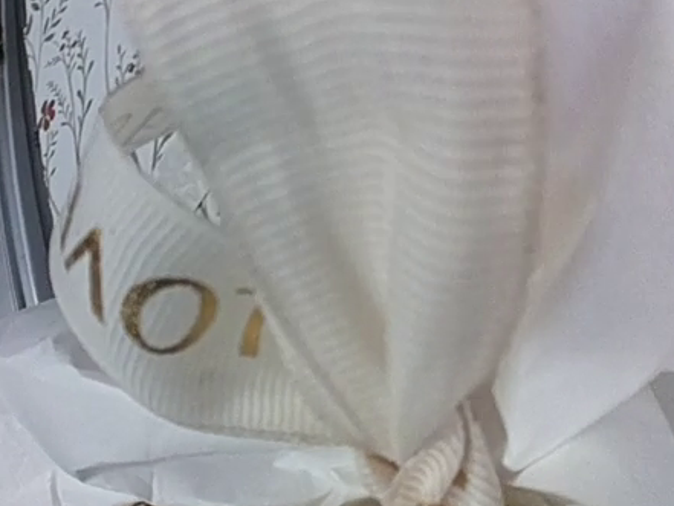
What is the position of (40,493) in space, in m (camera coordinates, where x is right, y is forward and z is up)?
(-0.055, 0.080, -0.046)

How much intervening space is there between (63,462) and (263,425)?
39 millimetres

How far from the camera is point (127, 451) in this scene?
0.251 feet

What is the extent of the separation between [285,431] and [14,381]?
5.1 cm

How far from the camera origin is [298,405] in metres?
0.076

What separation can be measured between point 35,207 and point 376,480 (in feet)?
0.601

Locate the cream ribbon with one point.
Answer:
[340,168]

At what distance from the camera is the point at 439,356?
71 mm

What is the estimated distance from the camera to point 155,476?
7.5 cm

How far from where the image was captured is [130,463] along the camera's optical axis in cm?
7.6

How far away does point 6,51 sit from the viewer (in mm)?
228

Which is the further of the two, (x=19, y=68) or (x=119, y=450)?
(x=19, y=68)

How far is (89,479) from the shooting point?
78 mm

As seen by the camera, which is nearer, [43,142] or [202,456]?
[202,456]

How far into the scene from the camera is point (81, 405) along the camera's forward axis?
7.8 centimetres

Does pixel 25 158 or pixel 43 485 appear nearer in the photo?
pixel 43 485

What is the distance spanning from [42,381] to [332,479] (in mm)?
52

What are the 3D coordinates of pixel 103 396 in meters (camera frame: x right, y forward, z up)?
(-0.038, 0.077, -0.024)
